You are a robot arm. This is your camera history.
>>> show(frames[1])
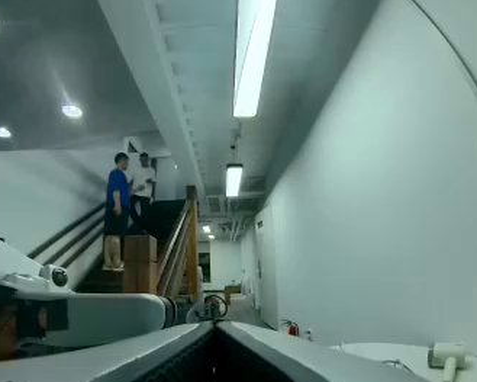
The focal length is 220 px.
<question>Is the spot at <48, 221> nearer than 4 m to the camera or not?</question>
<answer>yes</answer>
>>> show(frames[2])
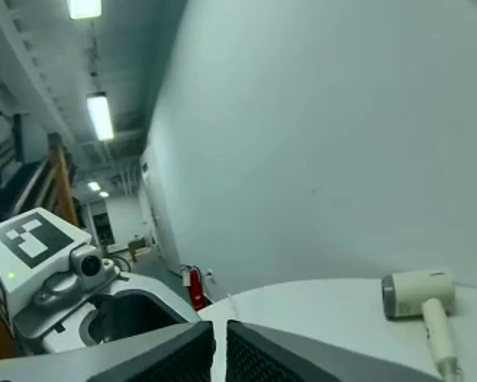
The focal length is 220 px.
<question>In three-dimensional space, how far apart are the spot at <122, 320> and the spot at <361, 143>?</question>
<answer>around 0.53 m</answer>
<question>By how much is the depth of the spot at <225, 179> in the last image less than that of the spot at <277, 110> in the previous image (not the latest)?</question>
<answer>0.98 m</answer>
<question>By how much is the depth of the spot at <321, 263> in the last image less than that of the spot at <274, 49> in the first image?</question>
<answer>0.80 m</answer>
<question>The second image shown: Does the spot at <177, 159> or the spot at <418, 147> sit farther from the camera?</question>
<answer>the spot at <177, 159></answer>
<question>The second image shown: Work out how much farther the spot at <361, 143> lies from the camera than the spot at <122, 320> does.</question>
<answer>around 0.28 m</answer>
